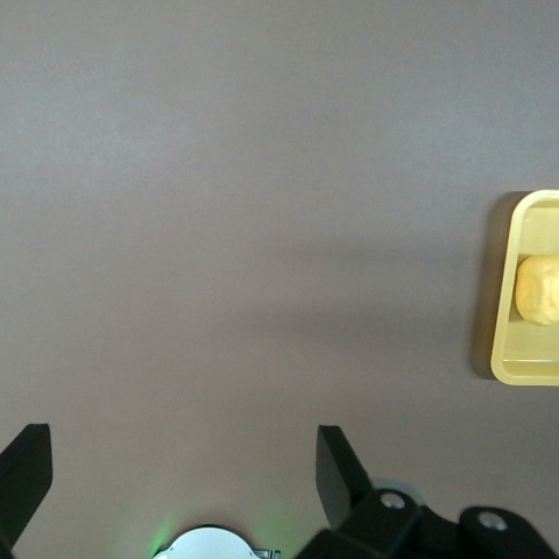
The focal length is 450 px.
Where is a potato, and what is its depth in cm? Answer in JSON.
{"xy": [545, 288], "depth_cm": 57.1}
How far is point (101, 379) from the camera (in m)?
0.67
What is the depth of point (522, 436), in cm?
65.4
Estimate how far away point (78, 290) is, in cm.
64.3
